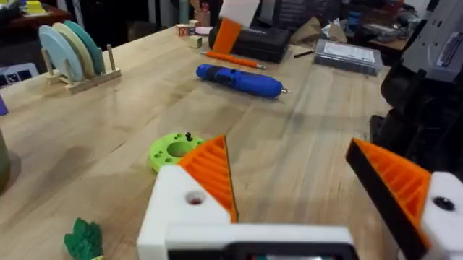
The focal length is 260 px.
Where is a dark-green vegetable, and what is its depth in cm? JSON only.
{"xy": [84, 238], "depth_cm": 26.7}
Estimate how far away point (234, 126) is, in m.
0.497
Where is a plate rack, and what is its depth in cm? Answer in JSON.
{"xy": [95, 81], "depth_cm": 57.1}
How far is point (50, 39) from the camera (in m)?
0.490
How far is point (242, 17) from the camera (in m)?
0.284
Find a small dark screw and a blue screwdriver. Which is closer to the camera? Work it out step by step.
Small dark screw: at (189, 136), depth ≈ 41.7 cm
Blue screwdriver: at (239, 81), depth ≈ 59.3 cm
Depths: 41.7 < 59.3
Closer: small dark screw
